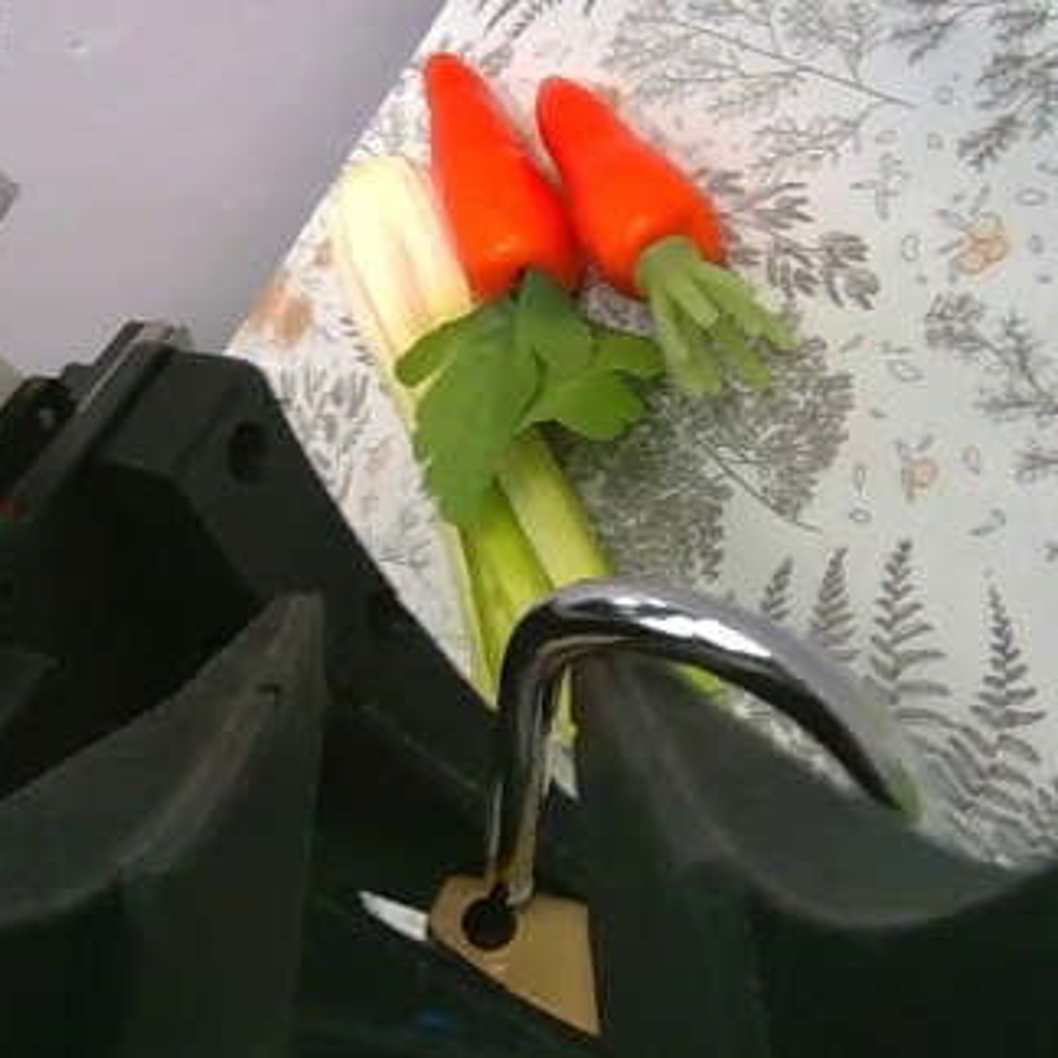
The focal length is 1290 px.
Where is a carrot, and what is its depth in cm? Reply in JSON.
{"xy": [648, 230], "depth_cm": 40.7}
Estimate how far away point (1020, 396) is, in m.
0.334
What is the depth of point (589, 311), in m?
0.466
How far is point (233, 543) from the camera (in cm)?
15.5
